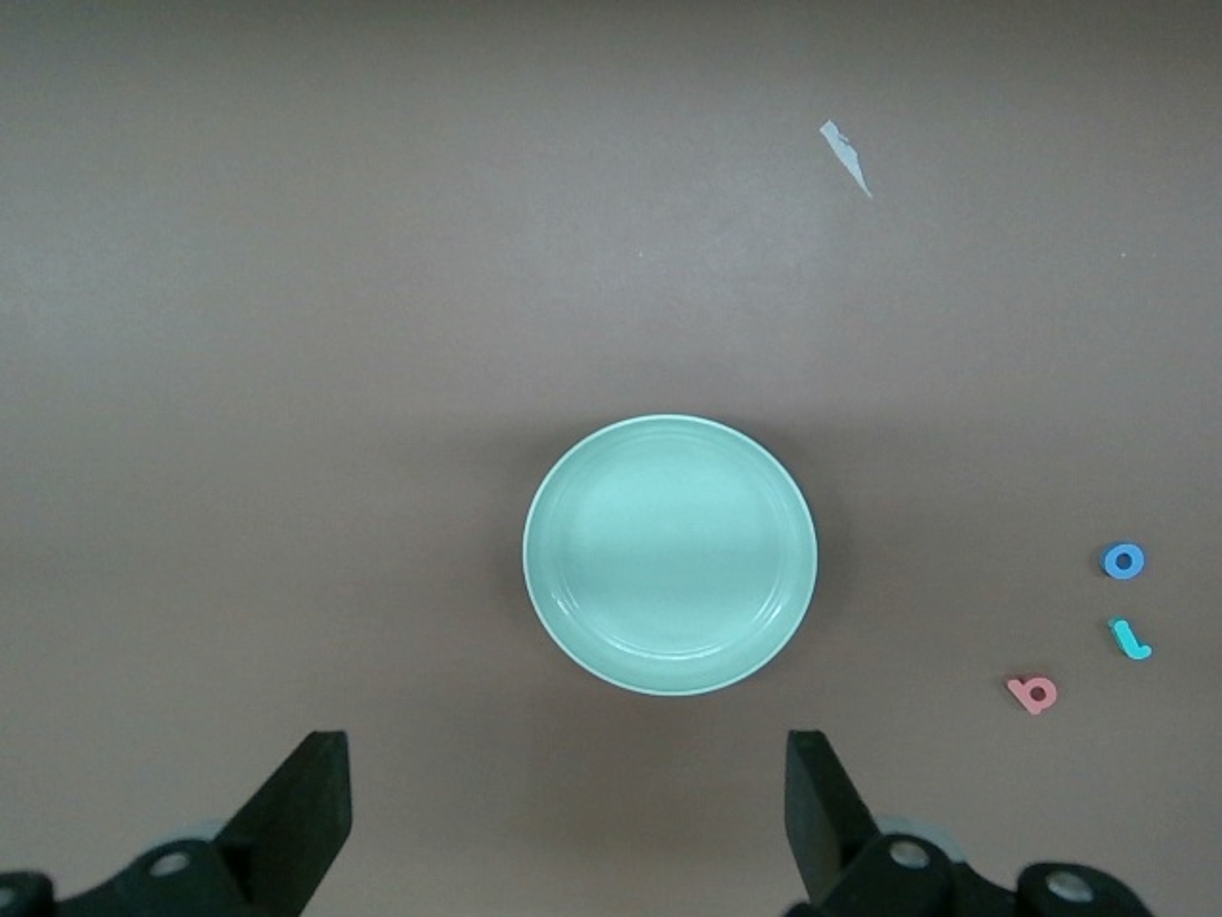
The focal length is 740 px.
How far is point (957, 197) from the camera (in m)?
0.465
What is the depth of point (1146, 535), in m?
0.491
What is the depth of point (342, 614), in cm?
55.9
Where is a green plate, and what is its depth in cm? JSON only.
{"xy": [673, 553], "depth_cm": 52.2}
